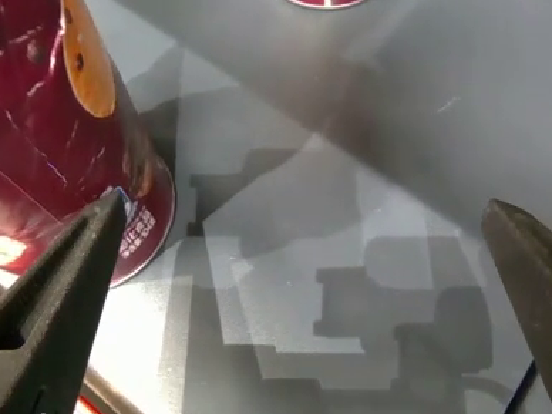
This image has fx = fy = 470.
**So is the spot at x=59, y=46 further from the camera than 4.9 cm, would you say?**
yep

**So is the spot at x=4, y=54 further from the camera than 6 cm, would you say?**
yep

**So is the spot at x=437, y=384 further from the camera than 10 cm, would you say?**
yep

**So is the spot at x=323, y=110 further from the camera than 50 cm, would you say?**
nope

